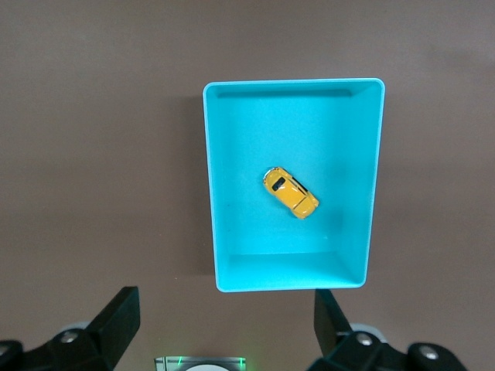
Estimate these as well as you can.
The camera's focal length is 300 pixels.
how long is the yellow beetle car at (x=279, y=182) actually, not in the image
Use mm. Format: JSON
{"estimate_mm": 105}
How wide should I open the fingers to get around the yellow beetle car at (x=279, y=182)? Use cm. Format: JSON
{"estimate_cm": 4.3}
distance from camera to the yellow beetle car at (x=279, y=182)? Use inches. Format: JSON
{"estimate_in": 19.6}
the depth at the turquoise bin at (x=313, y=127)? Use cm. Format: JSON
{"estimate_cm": 50.5}
